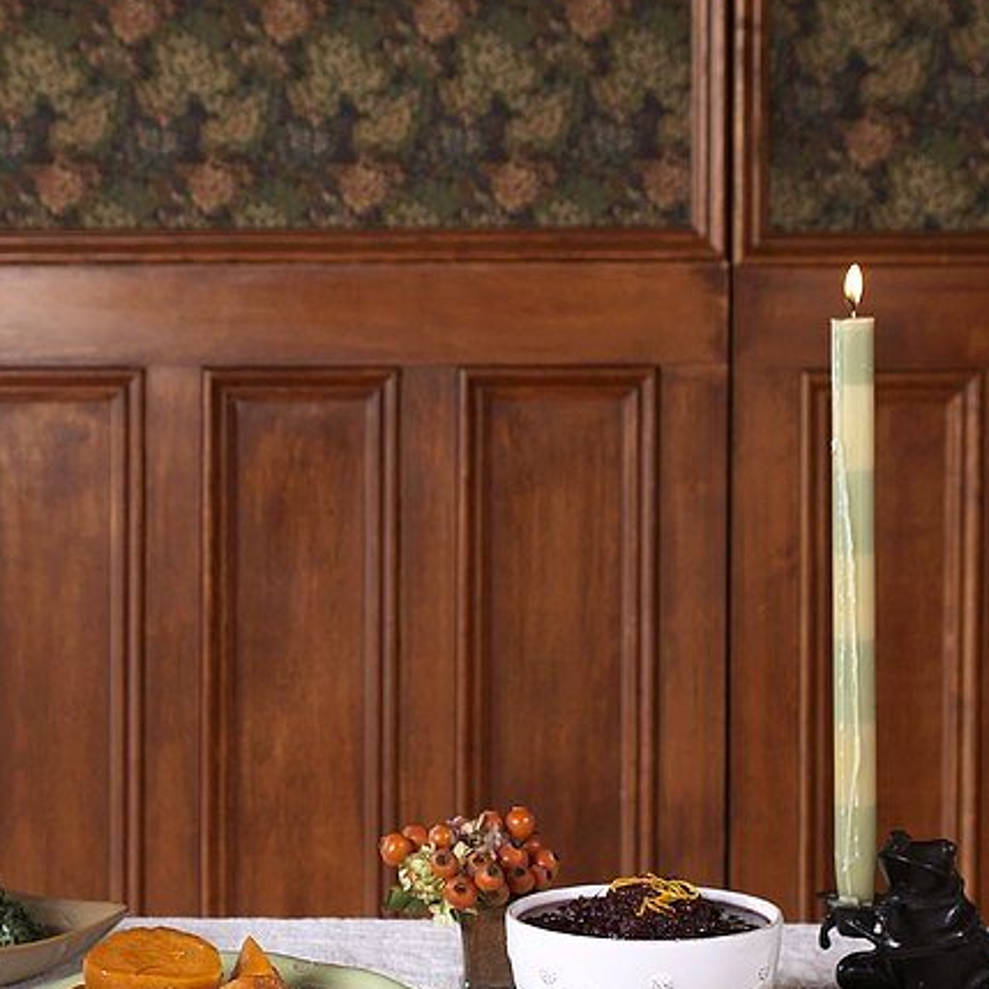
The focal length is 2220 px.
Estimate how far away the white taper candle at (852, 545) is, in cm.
139.6
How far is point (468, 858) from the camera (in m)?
1.439
